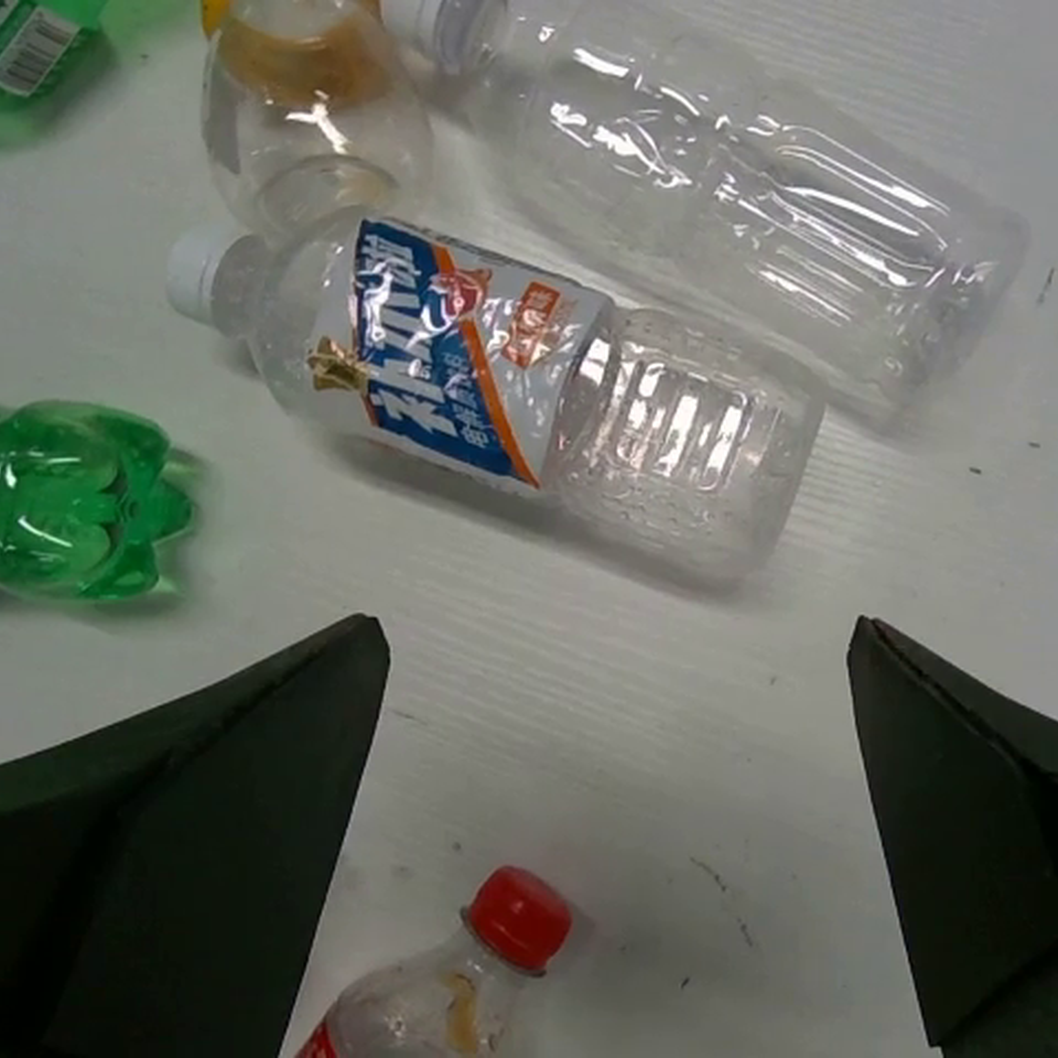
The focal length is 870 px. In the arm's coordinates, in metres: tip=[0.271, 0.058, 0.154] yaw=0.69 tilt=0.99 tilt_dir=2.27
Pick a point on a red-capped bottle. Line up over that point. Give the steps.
Red-capped bottle: at (466, 992)
Spot straight below the gripper: (642, 634)
Error right in the image ≈ -0.056 m
Error up in the image ≈ -0.117 m
Image right, in the arm's axes = (cos(yaw), sin(yaw)) = (cos(0.69), sin(0.69)) = (0.771, 0.637)
Image up, in the arm's axes = (-sin(yaw), cos(yaw)) = (-0.637, 0.771)
Move = error right * image right + error up * image up = -0.056 * (0.771, 0.637) + (-0.117) * (-0.637, 0.771) = (0.031, -0.126) m
Goal = tip + move = (0.271, 0.058) + (0.031, -0.126) = (0.302, -0.068) m
Length of the move = sqrt(0.031^2 + (-0.126)^2) = 0.130 m
Already lined up (within 0.02 m)? 0.130 >= 0.02, so no
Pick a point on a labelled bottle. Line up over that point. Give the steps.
Labelled bottle: at (499, 386)
Spot straight below the gripper: (642, 634)
Error right in the image ≈ -0.035 m
Error up in the image ≈ 0.066 m
Image right, in the arm's axes = (cos(yaw), sin(yaw)) = (cos(0.69), sin(0.69)) = (0.771, 0.637)
Image up, in the arm's axes = (-sin(yaw), cos(yaw)) = (-0.637, 0.771)
Move = error right * image right + error up * image up = -0.035 * (0.771, 0.637) + 0.066 * (-0.637, 0.771) = (-0.069, 0.029) m
Goal = tip + move = (0.271, 0.058) + (-0.069, 0.029) = (0.202, 0.087) m
Length of the move = sqrt((-0.069)^2 + 0.029^2) = 0.075 m
Already lined up (within 0.02 m)? 0.075 >= 0.02, so no
